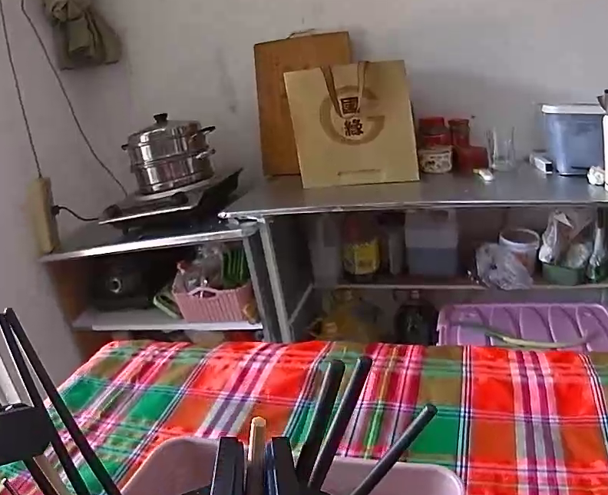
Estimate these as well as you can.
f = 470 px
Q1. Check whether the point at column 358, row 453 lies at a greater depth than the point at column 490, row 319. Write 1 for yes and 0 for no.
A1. 0

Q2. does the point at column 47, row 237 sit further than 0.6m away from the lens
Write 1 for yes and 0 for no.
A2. 1

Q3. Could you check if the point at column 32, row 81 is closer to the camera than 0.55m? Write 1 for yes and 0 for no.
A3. 0

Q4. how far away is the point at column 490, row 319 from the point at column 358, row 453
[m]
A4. Somewhere around 1.03m.

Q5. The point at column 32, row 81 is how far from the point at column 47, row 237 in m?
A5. Around 0.53m.

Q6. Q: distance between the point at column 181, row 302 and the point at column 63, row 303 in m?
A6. ~0.47m

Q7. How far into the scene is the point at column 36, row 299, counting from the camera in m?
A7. Close to 1.32m.

